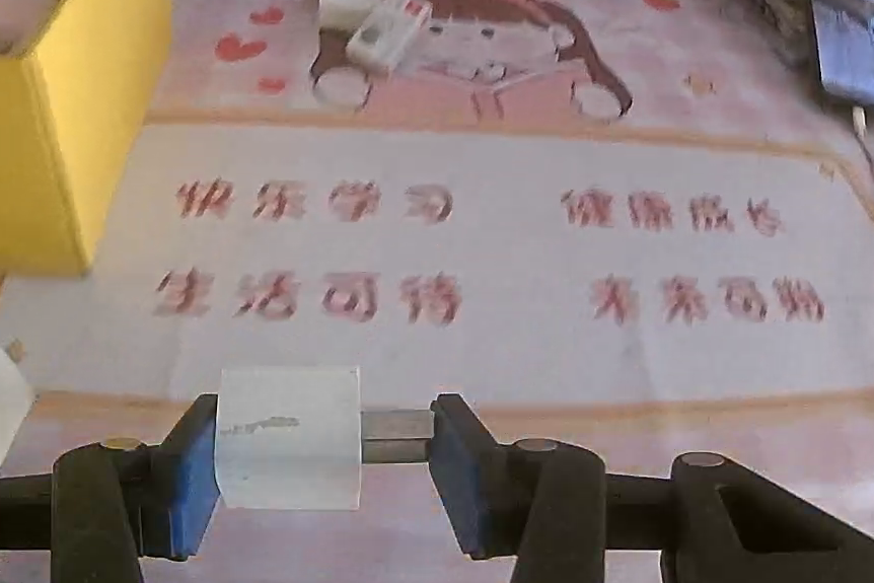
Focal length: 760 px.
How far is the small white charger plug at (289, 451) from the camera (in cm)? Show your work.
Physical size ≈ 2.6 cm
Opposite edges: (289, 367), (289, 511)
Size in pixels = 511 − 367 = 144 px
Depth = focal length × physical size ÷ size in pixels = 760 × 2.6 ÷ 144 = 13.7 cm
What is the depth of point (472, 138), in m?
0.424
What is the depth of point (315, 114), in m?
0.438
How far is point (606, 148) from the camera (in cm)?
42.3
